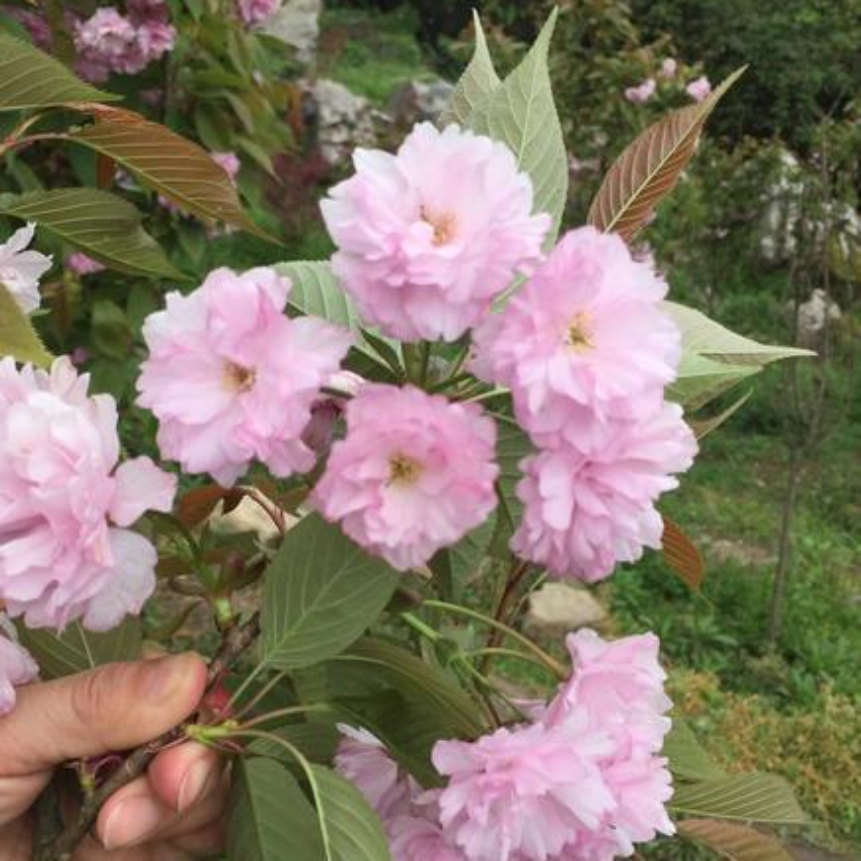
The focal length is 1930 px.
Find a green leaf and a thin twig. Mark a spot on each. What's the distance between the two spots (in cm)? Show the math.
Green leaf: pixel (530, 125), depth ≈ 51.5 cm
Thin twig: pixel (141, 755), depth ≈ 51.8 cm
Offset in the image plane ≈ 19.9 cm
Depth offset = 51.8 - 51.5 = 0.3 cm
Straight-line distance = sqrt(offset in the image plane^2 + depth offset^2) = sqrt(19.9^2 + 0.3^2) = 19.9 cm
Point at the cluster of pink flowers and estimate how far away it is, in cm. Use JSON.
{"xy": [591, 401], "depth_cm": 44.4}
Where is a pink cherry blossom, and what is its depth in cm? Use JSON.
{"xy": [44, 492], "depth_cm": 46.5}
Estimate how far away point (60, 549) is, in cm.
46.9
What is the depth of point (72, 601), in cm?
47.1
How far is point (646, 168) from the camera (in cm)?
54.0
